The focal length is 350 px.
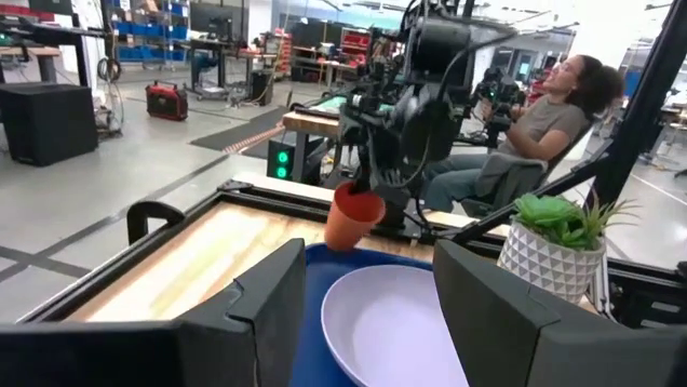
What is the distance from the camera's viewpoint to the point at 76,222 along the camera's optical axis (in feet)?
7.03

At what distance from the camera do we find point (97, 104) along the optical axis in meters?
3.72

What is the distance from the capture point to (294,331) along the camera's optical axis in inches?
3.53

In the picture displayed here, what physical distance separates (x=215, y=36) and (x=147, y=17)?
90.5 cm

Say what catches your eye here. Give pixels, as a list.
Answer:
- seated person (539,122)

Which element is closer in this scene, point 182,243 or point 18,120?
point 182,243

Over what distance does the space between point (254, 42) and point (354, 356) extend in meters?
5.64

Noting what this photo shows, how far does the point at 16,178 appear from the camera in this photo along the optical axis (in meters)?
2.55

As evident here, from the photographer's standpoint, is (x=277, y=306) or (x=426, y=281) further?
(x=426, y=281)

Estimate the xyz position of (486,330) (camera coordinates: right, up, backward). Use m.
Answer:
(0.031, -0.029, -0.074)

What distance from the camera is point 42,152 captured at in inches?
107.82

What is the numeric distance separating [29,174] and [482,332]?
3.50 metres

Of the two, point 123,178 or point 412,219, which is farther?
point 123,178

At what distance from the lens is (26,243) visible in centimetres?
189.0

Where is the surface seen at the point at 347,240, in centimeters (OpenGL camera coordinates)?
(0.6, -7.3, -54.3)

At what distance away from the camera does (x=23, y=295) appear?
61.62 inches

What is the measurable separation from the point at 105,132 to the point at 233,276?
3.90m

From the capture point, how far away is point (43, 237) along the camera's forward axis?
1.97 metres
